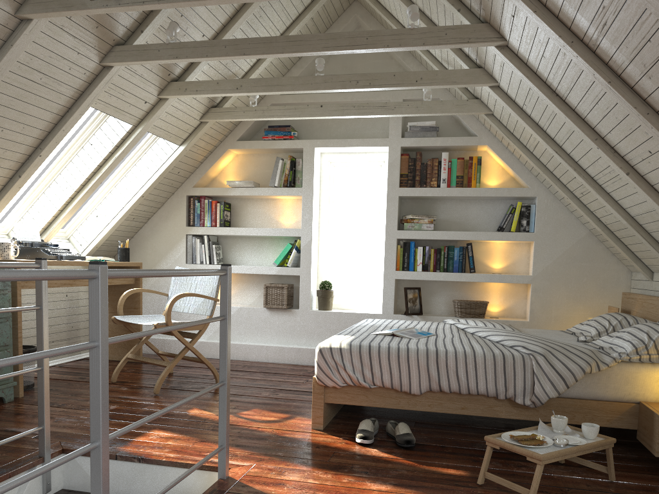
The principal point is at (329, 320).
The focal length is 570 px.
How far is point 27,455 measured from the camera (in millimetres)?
2374

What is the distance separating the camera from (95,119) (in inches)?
146

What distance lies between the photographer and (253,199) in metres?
4.95

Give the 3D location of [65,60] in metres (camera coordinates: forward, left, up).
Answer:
(2.88, 1.34, 1.32)

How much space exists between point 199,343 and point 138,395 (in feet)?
4.70

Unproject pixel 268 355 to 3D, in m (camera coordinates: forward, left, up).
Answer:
(4.75, 0.52, -0.29)

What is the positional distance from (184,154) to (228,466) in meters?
2.96

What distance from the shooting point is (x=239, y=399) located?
11.4ft

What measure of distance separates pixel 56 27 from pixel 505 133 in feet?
8.90

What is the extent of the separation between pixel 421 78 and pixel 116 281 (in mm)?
2607

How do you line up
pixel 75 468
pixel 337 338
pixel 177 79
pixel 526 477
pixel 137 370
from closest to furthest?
pixel 526 477
pixel 75 468
pixel 337 338
pixel 177 79
pixel 137 370

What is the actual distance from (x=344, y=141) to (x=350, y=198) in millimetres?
547

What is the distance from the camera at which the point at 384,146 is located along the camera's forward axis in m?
4.47

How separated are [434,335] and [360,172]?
7.42ft

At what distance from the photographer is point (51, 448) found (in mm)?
2470

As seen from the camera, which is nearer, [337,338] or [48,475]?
[48,475]

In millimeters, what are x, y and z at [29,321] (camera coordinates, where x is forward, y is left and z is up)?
(4100, 2175, -5)

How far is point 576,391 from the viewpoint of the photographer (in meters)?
2.58

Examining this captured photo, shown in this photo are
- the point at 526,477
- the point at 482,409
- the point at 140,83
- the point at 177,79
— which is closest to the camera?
the point at 526,477

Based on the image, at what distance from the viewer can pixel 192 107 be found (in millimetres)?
4037

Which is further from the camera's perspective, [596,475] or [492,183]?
[492,183]

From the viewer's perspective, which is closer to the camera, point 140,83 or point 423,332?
point 423,332

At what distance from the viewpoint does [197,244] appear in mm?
4899
